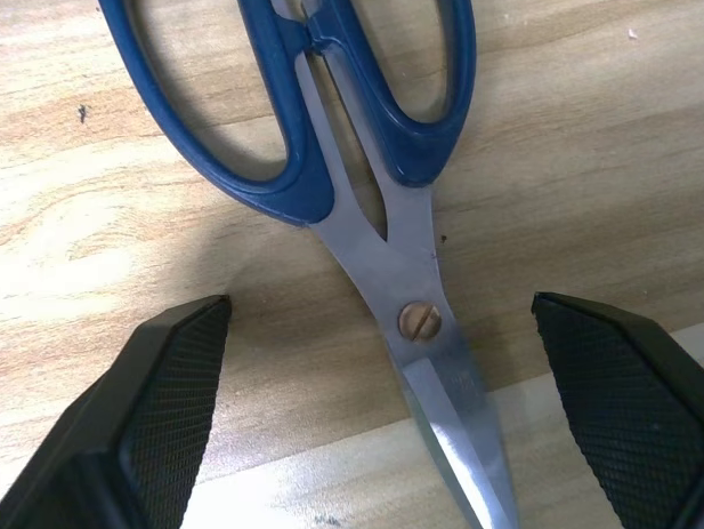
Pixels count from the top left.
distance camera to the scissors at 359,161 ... 11 cm
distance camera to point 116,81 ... 10 cm
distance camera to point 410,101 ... 11 cm
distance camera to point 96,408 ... 6 cm
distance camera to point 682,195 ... 12 cm
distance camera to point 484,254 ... 11 cm
